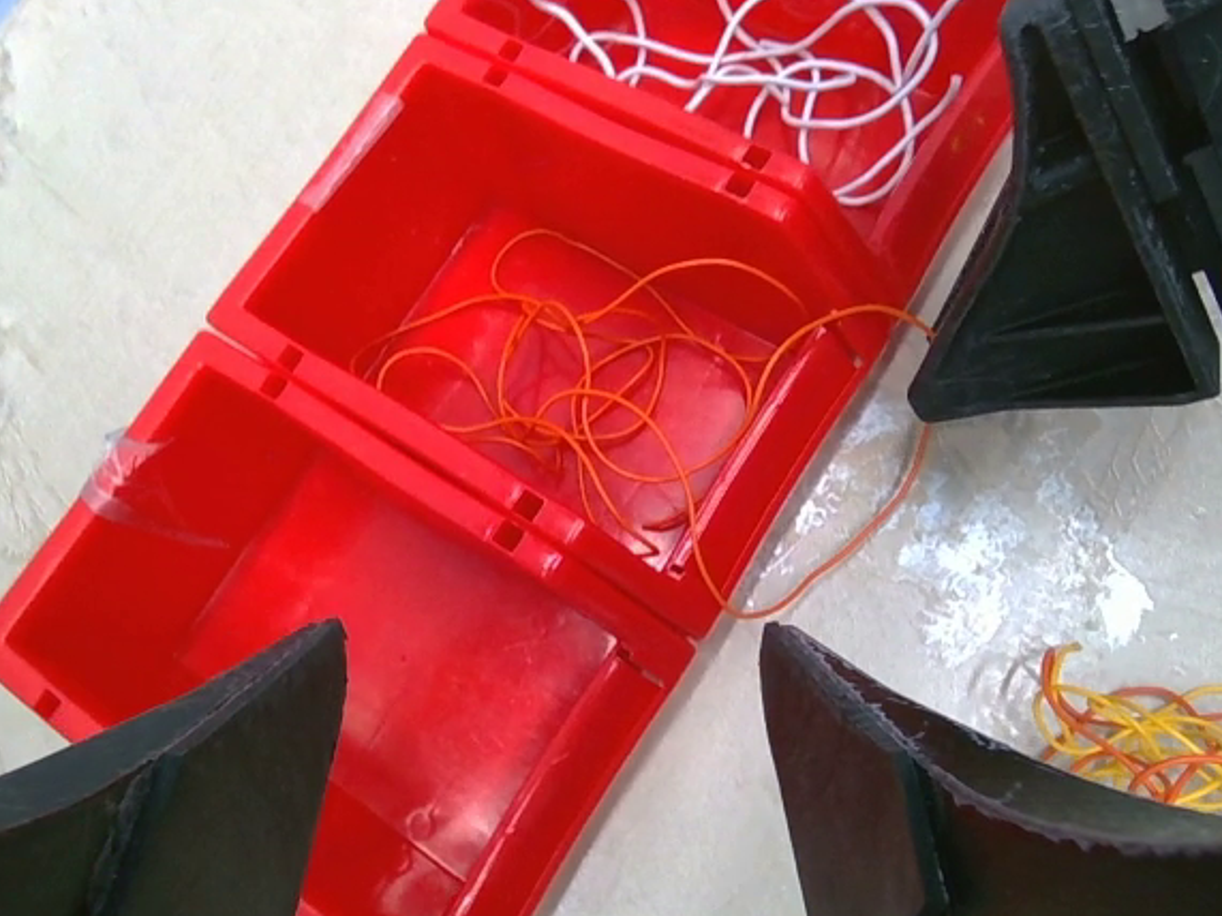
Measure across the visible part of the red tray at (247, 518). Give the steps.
Physical size ≈ 17.8 cm
Edges: (89, 496), (570, 846)
Apparent size = √((570 − 89)² + (846 − 496)²) = 595 px
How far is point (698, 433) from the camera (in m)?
0.305
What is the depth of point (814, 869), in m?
0.114
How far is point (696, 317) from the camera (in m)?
0.315
